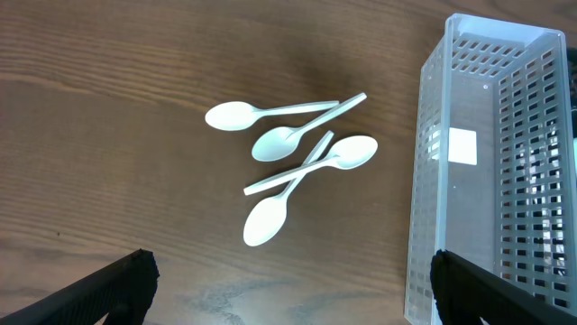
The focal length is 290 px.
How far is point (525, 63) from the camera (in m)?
0.344
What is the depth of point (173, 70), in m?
0.381
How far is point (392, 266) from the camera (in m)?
0.337
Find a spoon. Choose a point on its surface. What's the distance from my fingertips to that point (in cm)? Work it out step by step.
Where the fingertips would meet: at (286, 266), depth ≈ 9.5 cm
Spoon: at (277, 143), depth ≈ 35.4 cm
Ahead = object depth - fingertip depth = 35.4 - 9.5 = 25.9 cm
Right of the fingertips ≈ -1.4 cm
Down from the fingertips ≈ -5.7 cm
Total distance = √(ahead² + right² + down²) = √(25.9² + (-1.4)² + (-5.7)²) = 26.6 cm
